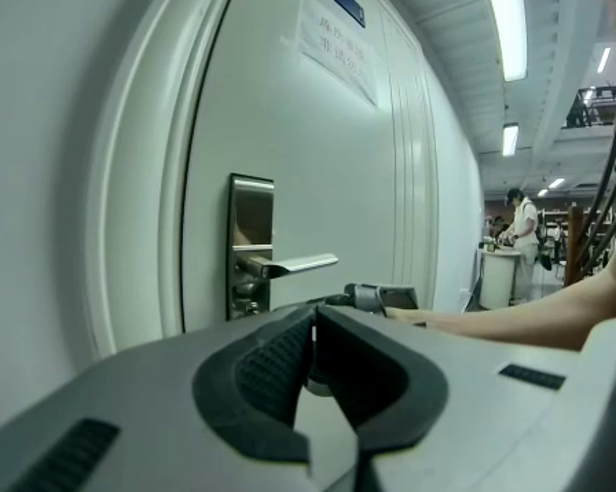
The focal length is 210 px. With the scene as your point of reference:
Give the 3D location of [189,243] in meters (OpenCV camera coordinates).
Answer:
(-0.151, 0.001, 0.245)

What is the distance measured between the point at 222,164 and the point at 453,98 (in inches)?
93.14

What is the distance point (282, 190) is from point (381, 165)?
0.347m

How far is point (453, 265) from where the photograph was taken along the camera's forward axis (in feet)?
4.477

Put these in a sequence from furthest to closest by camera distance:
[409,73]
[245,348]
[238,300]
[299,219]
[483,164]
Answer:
1. [483,164]
2. [409,73]
3. [299,219]
4. [238,300]
5. [245,348]

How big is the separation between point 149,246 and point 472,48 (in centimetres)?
233.3

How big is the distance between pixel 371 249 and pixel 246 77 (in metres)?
0.469

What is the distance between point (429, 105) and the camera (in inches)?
30.92

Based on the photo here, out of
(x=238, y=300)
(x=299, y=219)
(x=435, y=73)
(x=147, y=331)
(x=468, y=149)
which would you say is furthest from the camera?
(x=468, y=149)

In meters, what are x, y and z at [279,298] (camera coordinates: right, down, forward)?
(-0.047, 0.089, 0.349)

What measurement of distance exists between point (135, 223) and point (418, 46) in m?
1.463

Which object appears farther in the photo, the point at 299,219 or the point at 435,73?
the point at 435,73

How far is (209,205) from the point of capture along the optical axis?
0.256m

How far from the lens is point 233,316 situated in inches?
11.35

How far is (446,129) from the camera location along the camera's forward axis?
44.60 inches

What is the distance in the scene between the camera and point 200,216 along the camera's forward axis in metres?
0.250

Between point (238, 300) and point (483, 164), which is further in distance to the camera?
point (483, 164)

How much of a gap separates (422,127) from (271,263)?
915mm

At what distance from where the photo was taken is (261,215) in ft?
0.981

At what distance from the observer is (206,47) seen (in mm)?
201

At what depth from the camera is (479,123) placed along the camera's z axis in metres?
2.070

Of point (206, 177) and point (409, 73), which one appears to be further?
point (409, 73)

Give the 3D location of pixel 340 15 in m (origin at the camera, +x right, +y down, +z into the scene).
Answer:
(0.091, -0.631, 0.358)
